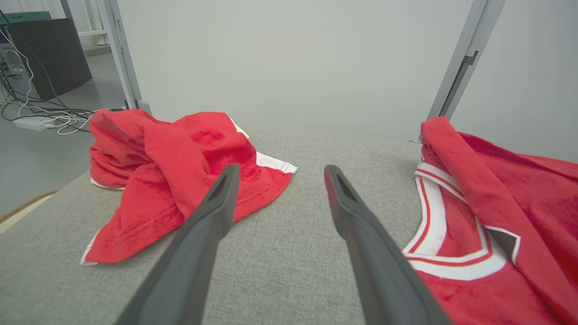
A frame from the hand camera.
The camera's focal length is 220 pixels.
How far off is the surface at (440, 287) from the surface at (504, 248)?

approximately 0.079 m

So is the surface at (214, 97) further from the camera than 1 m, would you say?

no

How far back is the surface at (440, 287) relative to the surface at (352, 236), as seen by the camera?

approximately 0.086 m

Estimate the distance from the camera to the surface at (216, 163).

approximately 0.255 m

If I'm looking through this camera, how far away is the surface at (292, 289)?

approximately 0.169 m

